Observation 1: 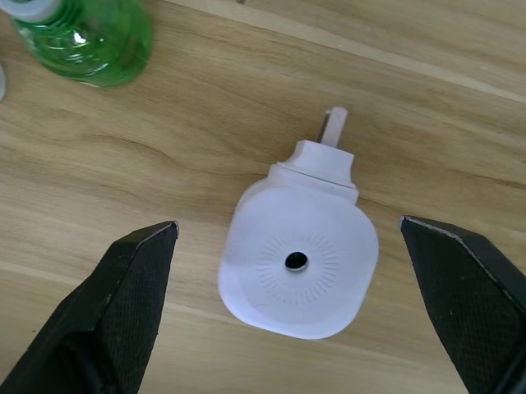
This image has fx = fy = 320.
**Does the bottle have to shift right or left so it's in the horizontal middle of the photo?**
right

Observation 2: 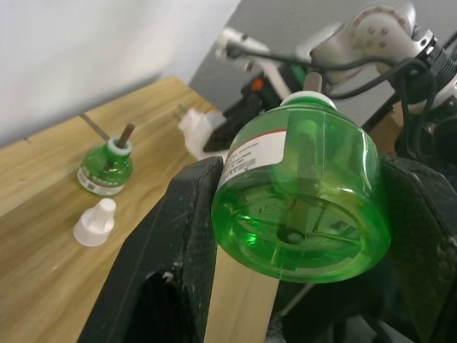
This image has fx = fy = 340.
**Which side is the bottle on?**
right

